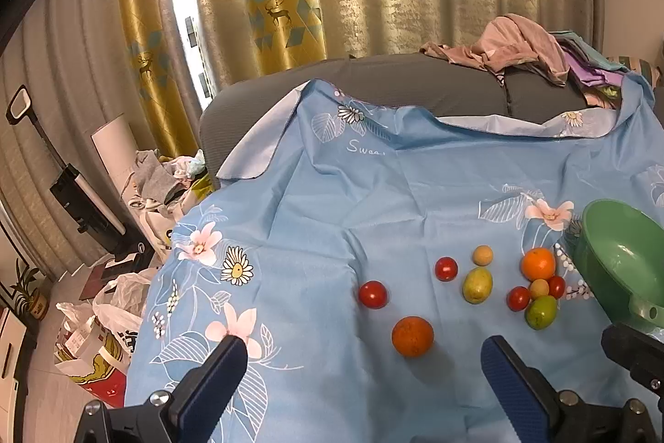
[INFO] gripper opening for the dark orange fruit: 4.1 cm
